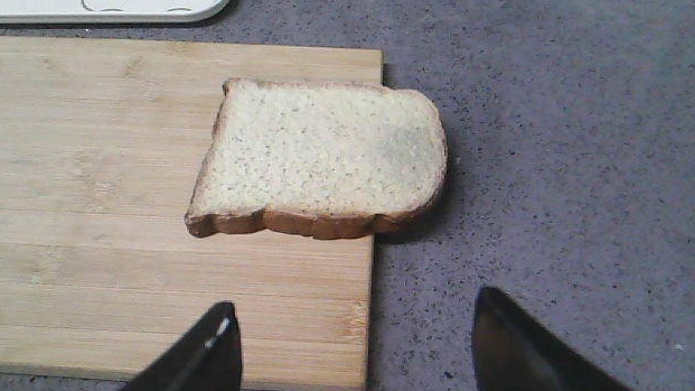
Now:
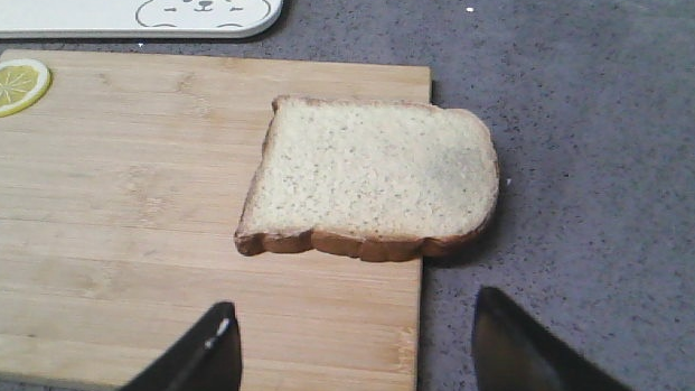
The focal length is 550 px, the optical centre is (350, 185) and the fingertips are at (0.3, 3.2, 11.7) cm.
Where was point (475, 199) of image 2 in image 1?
[424, 176]
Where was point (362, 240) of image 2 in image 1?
[313, 218]
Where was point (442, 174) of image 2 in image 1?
[392, 153]
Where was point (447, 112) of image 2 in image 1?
[397, 93]
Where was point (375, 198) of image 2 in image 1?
[326, 178]
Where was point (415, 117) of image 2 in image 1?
[366, 98]
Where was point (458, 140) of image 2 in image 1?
[408, 120]
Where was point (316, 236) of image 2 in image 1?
[268, 216]
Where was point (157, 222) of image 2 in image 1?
[105, 206]
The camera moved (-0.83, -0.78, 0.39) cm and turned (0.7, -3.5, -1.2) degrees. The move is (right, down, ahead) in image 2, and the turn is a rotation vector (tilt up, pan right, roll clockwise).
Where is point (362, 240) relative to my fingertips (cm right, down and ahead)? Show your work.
Same point in image 1: (313, 218)
Lens distortion: small
Without the rotation = (313, 218) rotated by (-0.7, 3.5, 1.2) degrees = (346, 224)
Shift in x = 346 - 362 = -16 px
Pixels from centre = 346 - 350 = -4 px
Depth = (focal length * move right - pixels from centre * move ahead) / shift = (550 * (-0.83) - (-4) * 0.39) / (-16) = (-456.5 - (-1.56)) / (-16) = -454.94 / (-16) = 28.4 cm
Right of the camera = (x - centre x) * depth / focal length = (362 - 350) * 28.4 / 550 = 0.6 cm
Down from the camera = (y - centre y) * depth / focal length = (240 - 185) * 28.4 / 550 = 2.8 cm
From the fingertips = (right, down, depth) - fingertips = (0.6, 2.8, 28.4) - (0.3, 3.2, 11.7) = (0.3, -0.4, 16.7) cm
Between the fingers? no
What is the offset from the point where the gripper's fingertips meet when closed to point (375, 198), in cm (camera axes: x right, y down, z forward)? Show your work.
Same point in image 1: (326, 178)
Lens distortion: small
Without the rotation = (326, 178) rotated by (-0.7, 3.5, 1.2) degrees = (360, 185)
Shift in x = 360 - 375 = -15 px
Pixels from centre = 360 - 350 = 10 px
Depth = (focal length * move right - pixels from centre * move ahead) / shift = (550 * (-0.83) - 10 * 0.39) / (-15) = (-456.5 - 3.9) / (-15) = -460.4 / (-15) = 30.7 cm
Right of the camera = (x - centre x) * depth / focal length = (375 - 350) * 30.7 / 550 = 1.4 cm
Down from the camera = (y - centre y) * depth / focal length = (198 - 185) * 30.7 / 550 = 0.7 cm
From the fingertips = (right, down, depth) - fingertips = (1.4, 0.7, 30.7) - (0.3, 3.2, 11.7) = (1.1, -2.5, 19.0) cm
Between the fingers? no
